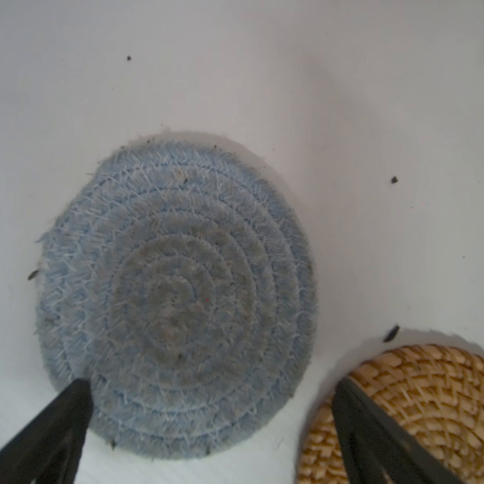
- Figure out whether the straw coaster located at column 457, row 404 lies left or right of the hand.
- To reach the straw coaster located at column 457, row 404, the hand has to go right.
